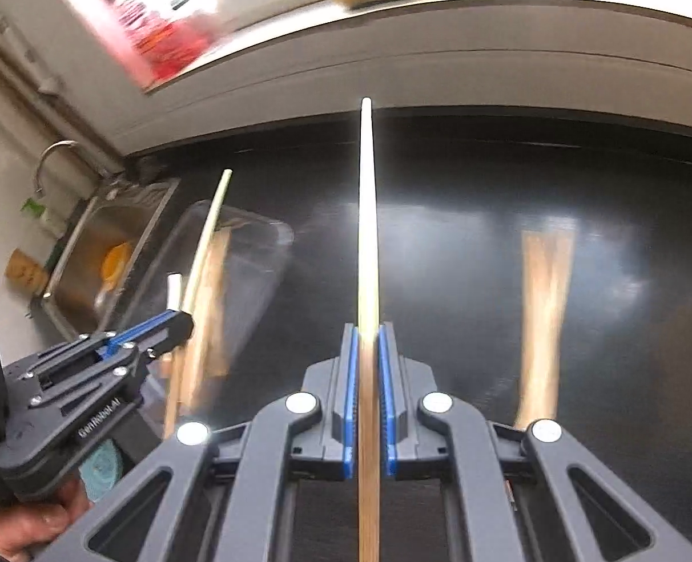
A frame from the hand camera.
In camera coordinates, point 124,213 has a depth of 29 inches.
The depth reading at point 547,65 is 10 inches.
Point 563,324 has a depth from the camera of 10 inches.
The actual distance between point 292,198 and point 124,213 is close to 22 inches.
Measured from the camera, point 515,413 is 9 inches away.
